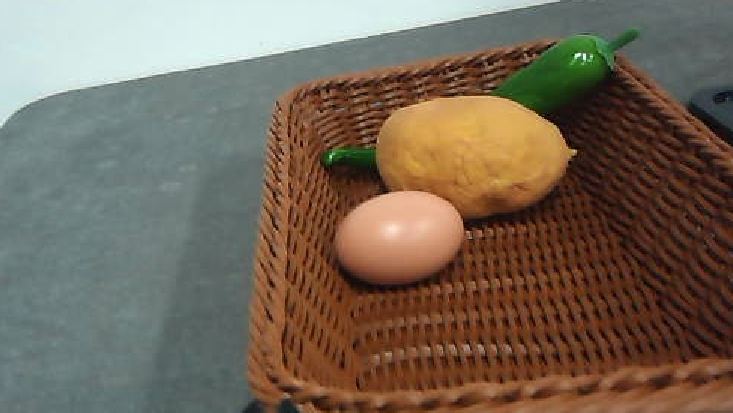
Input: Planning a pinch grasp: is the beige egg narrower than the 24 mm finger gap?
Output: No
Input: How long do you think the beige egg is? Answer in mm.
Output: Somewhere around 59 mm.
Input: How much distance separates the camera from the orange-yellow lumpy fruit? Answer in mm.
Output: Roughly 323 mm.
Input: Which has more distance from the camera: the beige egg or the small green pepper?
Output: That would be the small green pepper.
